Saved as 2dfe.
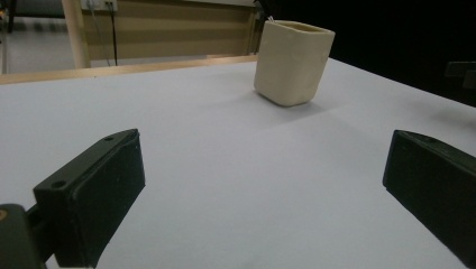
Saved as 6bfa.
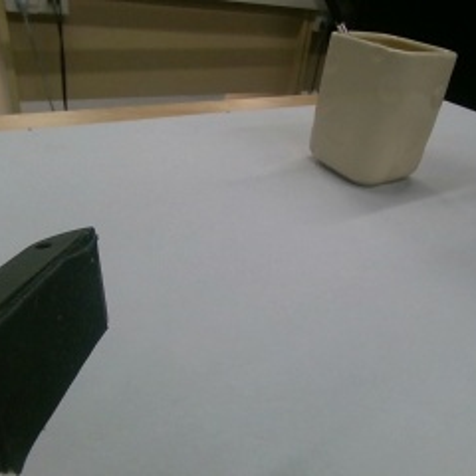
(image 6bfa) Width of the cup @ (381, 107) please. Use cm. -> I'd say 9.8 cm.
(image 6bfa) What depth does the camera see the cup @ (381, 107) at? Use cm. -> Looks like 31.7 cm.
